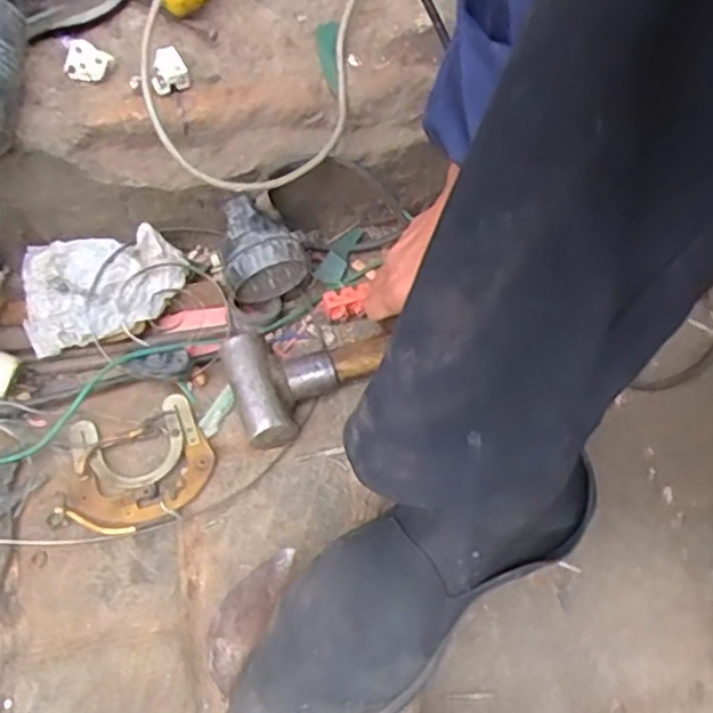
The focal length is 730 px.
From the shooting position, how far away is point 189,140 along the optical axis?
60.4 centimetres

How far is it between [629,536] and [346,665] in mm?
292

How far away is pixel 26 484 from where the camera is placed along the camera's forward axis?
55.4 cm

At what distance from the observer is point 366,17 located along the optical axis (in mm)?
638

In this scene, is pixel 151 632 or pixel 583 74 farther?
pixel 151 632

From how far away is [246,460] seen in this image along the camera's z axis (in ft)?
1.90

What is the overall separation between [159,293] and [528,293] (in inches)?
17.08

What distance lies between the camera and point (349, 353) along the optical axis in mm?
607

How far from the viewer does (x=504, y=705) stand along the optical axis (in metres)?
0.49

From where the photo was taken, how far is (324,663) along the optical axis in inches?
15.21

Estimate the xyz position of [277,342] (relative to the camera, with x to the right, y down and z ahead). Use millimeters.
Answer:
(-69, -12, 641)

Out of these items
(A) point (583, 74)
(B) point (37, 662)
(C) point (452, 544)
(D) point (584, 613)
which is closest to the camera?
(A) point (583, 74)

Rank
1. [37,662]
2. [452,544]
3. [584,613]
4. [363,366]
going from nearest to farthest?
1. [452,544]
2. [37,662]
3. [584,613]
4. [363,366]

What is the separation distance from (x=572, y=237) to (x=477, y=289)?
34mm

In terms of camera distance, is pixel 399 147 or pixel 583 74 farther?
pixel 399 147

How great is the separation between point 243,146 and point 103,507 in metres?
0.31

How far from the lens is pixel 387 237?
69.3cm

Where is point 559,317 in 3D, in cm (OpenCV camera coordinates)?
(7.2, -1.4, 26.0)

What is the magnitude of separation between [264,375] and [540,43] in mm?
400

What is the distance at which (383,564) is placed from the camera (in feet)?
1.33

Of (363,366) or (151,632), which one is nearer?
(151,632)

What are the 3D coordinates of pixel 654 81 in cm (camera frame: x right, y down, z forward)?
(8.4, -7.8, 21.0)

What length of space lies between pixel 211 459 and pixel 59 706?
197 millimetres
